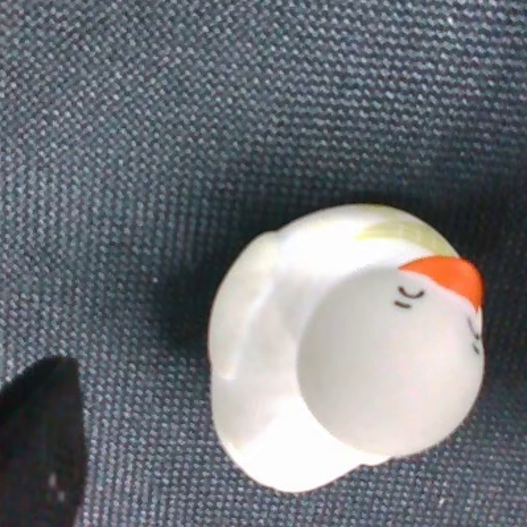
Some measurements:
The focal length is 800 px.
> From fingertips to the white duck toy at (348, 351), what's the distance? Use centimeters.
1.5
